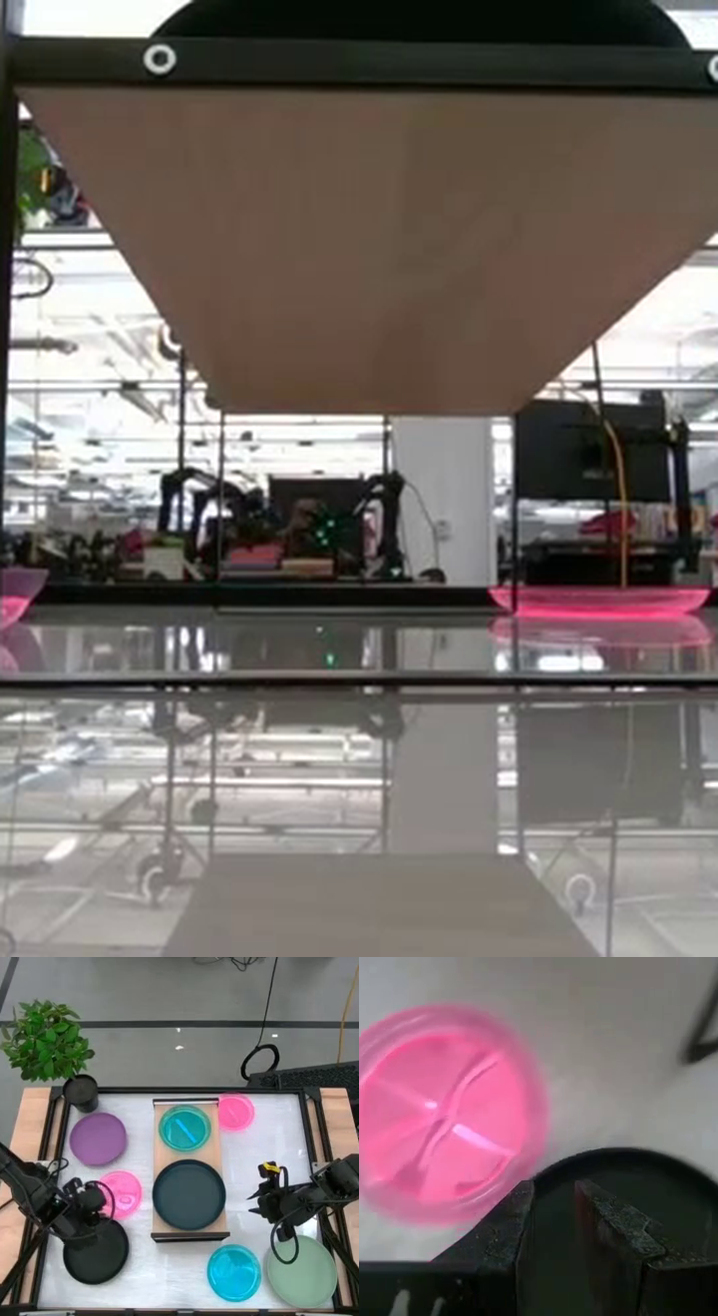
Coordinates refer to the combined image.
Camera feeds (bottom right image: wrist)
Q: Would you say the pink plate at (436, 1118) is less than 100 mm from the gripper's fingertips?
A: No.
